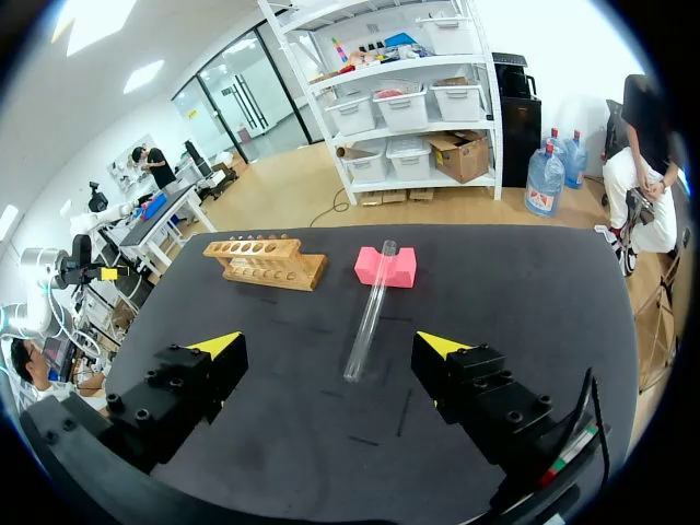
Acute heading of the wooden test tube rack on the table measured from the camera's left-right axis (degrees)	14
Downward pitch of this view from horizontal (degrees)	46
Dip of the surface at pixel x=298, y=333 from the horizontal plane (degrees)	0
